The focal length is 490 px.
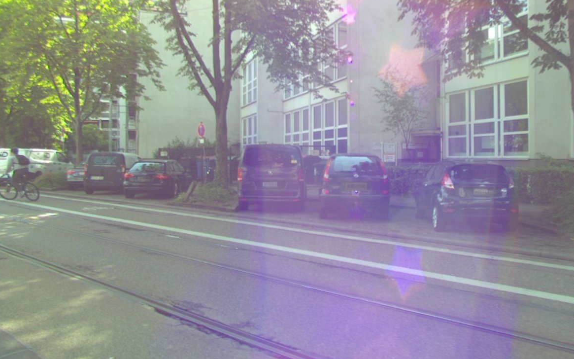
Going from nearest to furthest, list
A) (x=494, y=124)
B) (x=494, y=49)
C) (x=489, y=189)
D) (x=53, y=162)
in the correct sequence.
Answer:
1. (x=489, y=189)
2. (x=494, y=49)
3. (x=494, y=124)
4. (x=53, y=162)

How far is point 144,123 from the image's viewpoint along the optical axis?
37.2 meters

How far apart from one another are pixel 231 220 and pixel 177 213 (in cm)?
228

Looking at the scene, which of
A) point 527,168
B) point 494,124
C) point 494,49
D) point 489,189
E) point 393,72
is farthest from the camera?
point 494,124

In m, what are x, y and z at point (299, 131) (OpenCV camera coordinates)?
(0.81, -2.80, 29.47)

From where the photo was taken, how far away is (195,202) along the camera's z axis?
15.5 meters

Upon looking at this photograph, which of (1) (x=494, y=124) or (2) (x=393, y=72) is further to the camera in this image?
(1) (x=494, y=124)

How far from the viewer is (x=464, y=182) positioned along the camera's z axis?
9049mm

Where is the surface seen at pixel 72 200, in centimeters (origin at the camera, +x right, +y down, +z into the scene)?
(-774, 71, 1920)

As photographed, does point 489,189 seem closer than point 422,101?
Yes

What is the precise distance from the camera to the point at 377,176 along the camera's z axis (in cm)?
1121

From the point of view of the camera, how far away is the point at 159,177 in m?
18.0

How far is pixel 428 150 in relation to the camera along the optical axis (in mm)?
23482

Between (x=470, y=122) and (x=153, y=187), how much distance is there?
12720 mm

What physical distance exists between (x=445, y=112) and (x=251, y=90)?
1611 centimetres

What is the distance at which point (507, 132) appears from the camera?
17693 mm

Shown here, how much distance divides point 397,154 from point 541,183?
8.88m

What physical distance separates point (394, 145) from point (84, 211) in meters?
13.6

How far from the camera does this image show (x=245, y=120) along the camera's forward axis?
118ft

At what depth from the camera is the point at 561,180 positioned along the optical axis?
14.1 m

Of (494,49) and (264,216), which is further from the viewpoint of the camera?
(494,49)

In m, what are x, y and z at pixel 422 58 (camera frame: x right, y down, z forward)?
(6.66, -5.76, 23.22)

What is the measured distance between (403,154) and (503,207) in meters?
14.1
